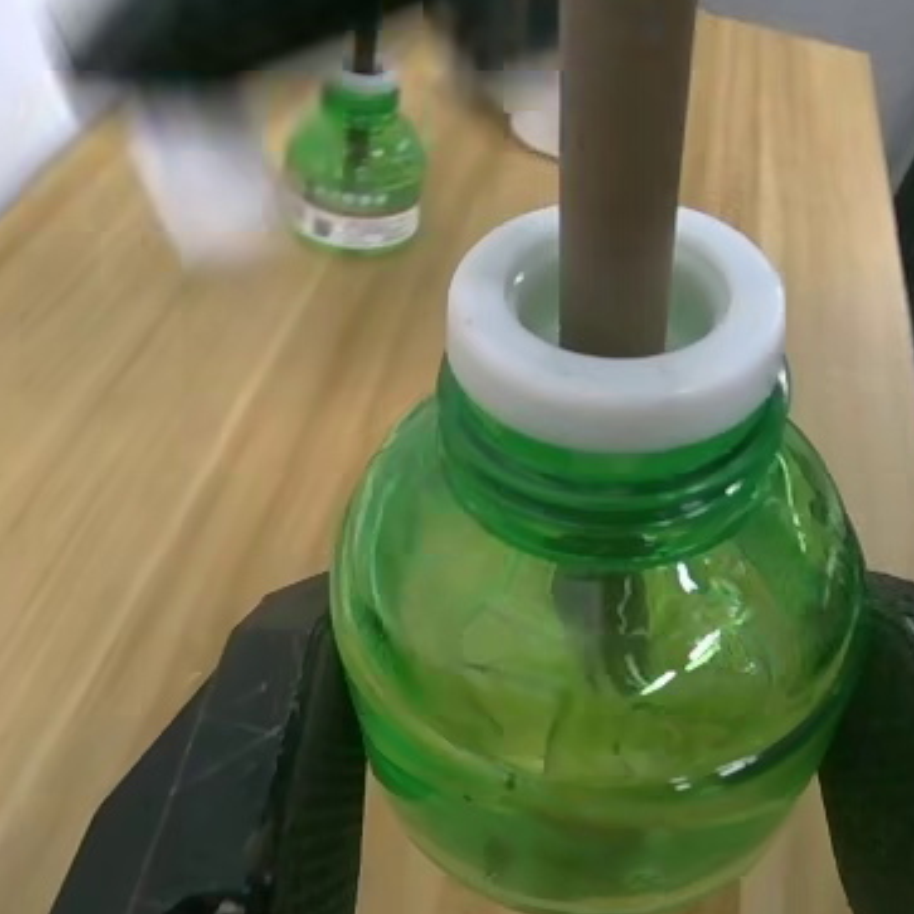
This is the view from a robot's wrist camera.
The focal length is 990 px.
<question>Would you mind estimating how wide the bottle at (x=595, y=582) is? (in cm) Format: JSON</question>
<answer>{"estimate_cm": 4.1}</answer>
